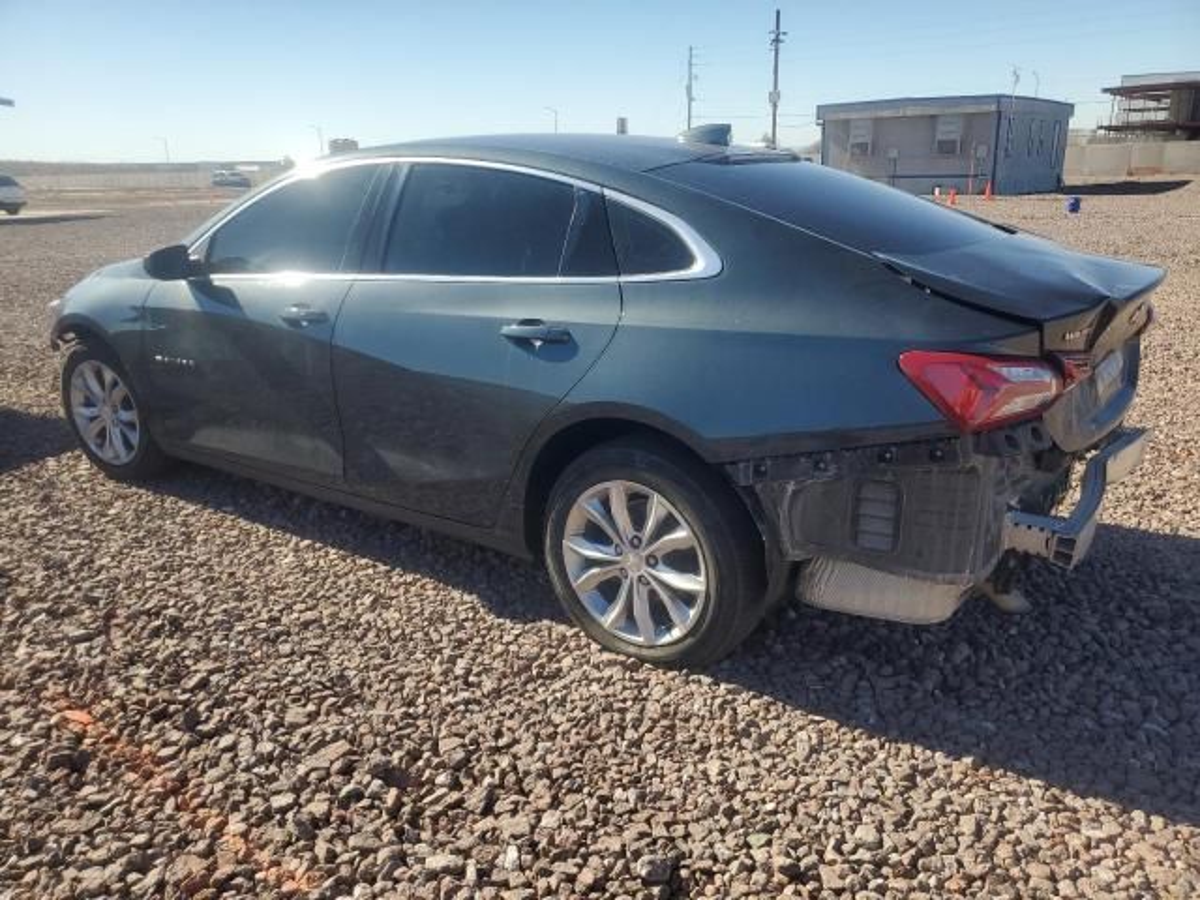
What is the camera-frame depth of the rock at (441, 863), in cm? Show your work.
Edge pixels: (423, 864), (465, 864)
True span across the line of sight ≈ 10.1 cm
Span in pixels = 465 − 423 = 42 px
Focal length ≈ 980 px
Distance = focal length × true span ÷ span in pixels = 980 × 10.1 ÷ 42 = 235.7 cm
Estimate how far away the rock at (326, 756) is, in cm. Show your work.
Edge pixels: (307, 768), (349, 743)
True span across the line of sight ≈ 14.1 cm
Span in pixels = √((349 − 307)² + (768 − 743)²) = 49 px
Distance = focal length × true span ÷ span in pixels = 980 × 14.1 ÷ 49 = 282.0 cm
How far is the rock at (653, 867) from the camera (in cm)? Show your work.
Edge pixels: (634, 869), (675, 869)
True span across the line of sight ≈ 9.8 cm
Span in pixels = 675 − 634 = 41 px
Distance = focal length × true span ÷ span in pixels = 980 × 9.8 ÷ 41 = 234.2 cm
